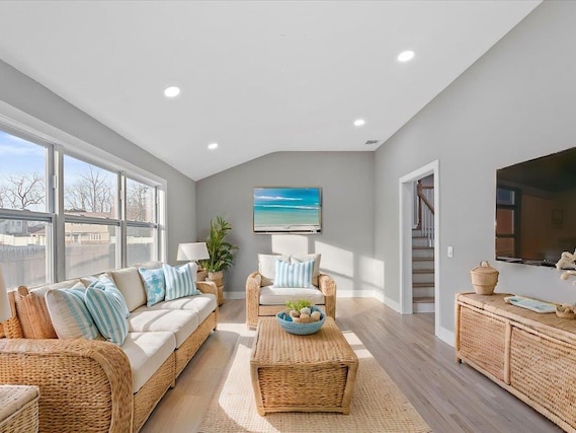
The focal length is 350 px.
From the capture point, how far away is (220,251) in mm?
6216

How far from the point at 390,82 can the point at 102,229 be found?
11.3 feet

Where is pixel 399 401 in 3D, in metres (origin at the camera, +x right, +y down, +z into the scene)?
(0.82, 1.36, 2.58)

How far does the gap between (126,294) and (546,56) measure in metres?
4.01

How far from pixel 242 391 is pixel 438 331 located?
254 centimetres

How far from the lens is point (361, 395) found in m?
2.67

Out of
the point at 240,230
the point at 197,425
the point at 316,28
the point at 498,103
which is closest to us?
the point at 197,425

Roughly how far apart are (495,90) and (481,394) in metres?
2.60

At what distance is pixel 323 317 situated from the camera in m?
2.95

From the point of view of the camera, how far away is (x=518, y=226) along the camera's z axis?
2.79m

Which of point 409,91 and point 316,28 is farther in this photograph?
point 409,91

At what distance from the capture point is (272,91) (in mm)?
3718

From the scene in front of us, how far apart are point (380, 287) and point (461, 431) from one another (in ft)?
13.8

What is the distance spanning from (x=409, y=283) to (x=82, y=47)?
491cm

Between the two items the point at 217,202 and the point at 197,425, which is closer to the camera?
the point at 197,425

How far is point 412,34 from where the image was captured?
292 cm

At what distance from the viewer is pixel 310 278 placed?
4807 mm

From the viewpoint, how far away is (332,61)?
10.6 ft

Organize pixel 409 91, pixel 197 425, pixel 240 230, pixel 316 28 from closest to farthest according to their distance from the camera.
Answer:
pixel 197 425
pixel 316 28
pixel 409 91
pixel 240 230

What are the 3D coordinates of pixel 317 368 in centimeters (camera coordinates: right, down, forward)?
(20, 102, 235)

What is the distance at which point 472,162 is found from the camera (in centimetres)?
357

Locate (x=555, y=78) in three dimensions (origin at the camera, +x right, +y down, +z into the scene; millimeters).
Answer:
(1945, -1003, 2579)

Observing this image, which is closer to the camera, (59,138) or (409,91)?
(59,138)
